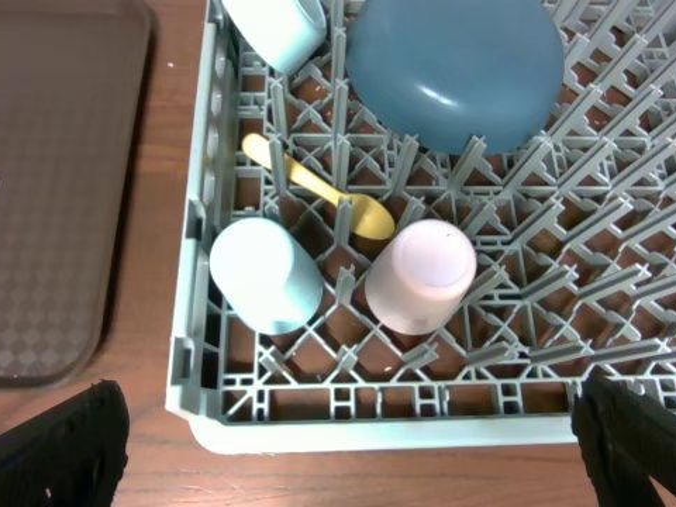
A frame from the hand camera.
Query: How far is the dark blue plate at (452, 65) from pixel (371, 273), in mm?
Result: I'd say 179mm.
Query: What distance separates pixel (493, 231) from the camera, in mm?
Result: Maybe 414mm.
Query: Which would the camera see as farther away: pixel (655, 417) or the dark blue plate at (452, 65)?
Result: The dark blue plate at (452, 65) is the farther one.
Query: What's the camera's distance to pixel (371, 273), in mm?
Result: Depth: 362mm.
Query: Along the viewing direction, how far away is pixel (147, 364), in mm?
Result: Maybe 374mm.
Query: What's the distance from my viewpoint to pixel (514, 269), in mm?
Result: Somewhere near 402mm.
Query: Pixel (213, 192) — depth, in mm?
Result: Roughly 359mm from the viewpoint.
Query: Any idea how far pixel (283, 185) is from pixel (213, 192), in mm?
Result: It comes to 69mm.
